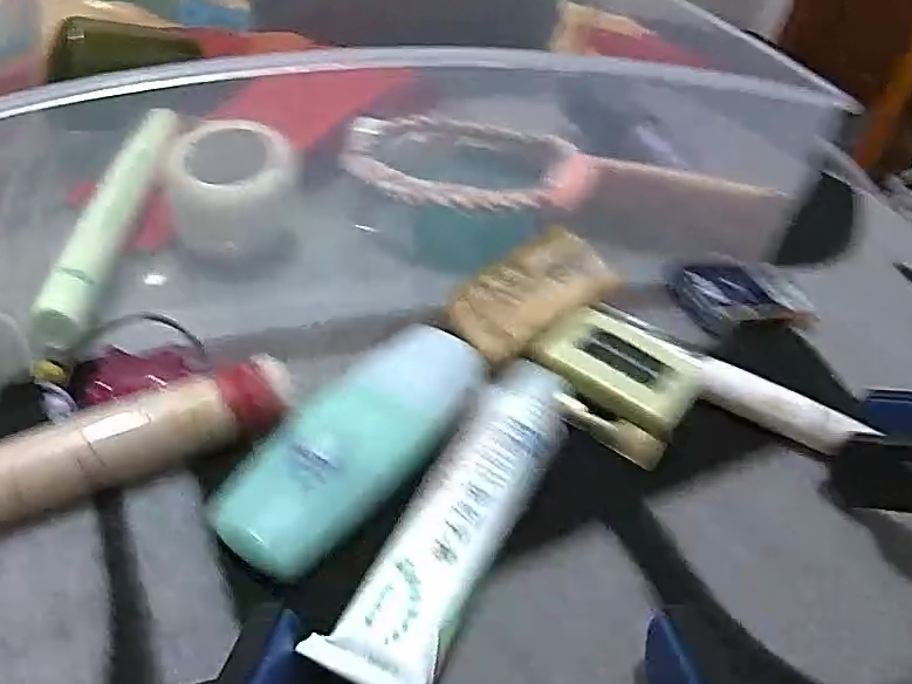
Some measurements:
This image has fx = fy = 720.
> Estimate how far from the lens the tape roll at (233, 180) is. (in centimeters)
It's 14.4 cm away.
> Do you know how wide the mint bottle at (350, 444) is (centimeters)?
Around 2.8 cm across.
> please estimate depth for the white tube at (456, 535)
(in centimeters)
The camera is 13.3 cm from the white tube at (456, 535).
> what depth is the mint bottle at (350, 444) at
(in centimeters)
About 14.2 cm.
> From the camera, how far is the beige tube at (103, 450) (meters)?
Estimated at 0.134 m.
